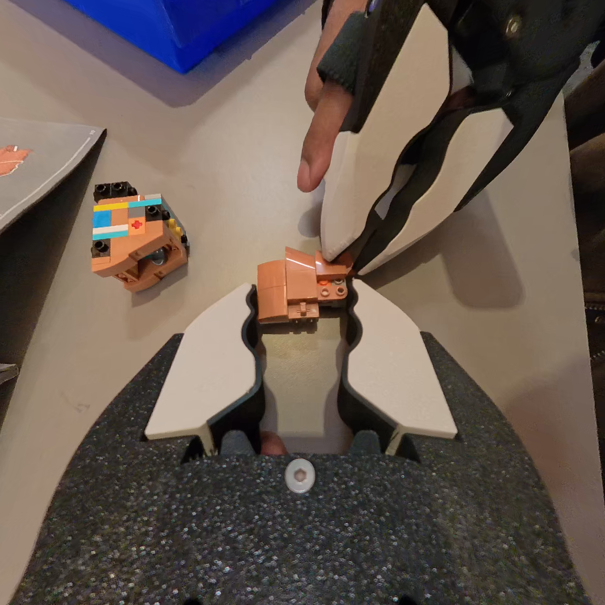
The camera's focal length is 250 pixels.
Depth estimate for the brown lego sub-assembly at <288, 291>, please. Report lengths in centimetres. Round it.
13 centimetres
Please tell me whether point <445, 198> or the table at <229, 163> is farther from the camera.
the table at <229, 163>
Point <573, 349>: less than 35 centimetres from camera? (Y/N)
Y
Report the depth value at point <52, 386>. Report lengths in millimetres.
132 millimetres
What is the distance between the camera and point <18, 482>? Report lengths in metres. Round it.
0.12 metres
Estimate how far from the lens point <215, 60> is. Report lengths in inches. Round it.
8 inches
